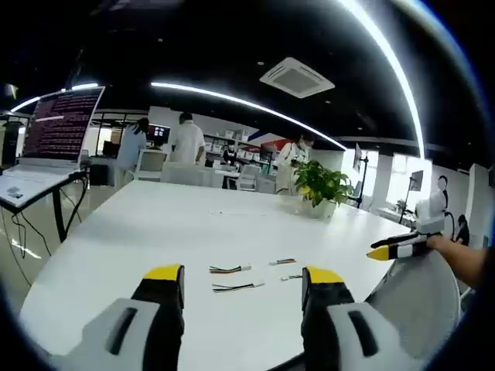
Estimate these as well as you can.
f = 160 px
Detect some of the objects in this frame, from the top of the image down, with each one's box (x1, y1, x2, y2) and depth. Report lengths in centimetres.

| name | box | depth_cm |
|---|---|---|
| ceiling air conditioner | [260, 57, 335, 98] | 213.2 |
| black monitor | [146, 124, 170, 144] | 279.6 |
| black monitor | [353, 144, 362, 173] | 185.6 |
| black monitor | [260, 144, 277, 161] | 475.0 |
| white chair | [134, 149, 166, 181] | 195.6 |
| green potted plant | [295, 161, 353, 218] | 83.4 |
| white chair | [160, 162, 214, 187] | 120.3 |
| white chair | [236, 165, 261, 192] | 319.4 |
| small wire connector cable | [210, 265, 252, 274] | 30.2 |
| small wire connector cable | [212, 281, 265, 293] | 25.1 |

